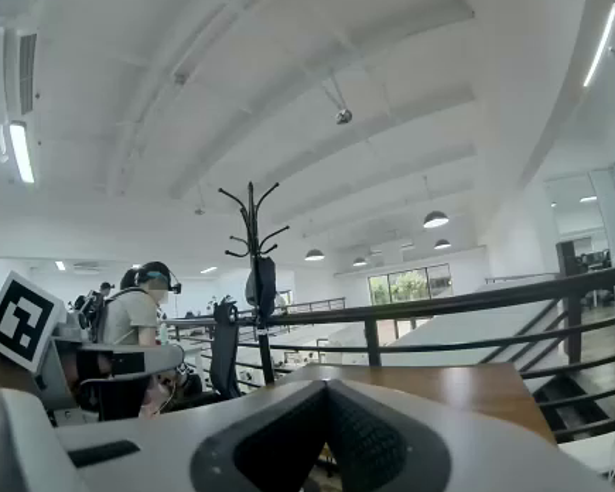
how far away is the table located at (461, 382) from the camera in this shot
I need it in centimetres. Approx. 53 centimetres
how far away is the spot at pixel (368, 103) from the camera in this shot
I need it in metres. Approx. 2.86 metres
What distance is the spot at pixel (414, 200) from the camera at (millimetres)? Approx. 5160 millimetres
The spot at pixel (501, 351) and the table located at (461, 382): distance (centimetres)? Approx. 175 centimetres
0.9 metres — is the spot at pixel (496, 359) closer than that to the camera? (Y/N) N
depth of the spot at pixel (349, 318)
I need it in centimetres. Approx. 111 centimetres
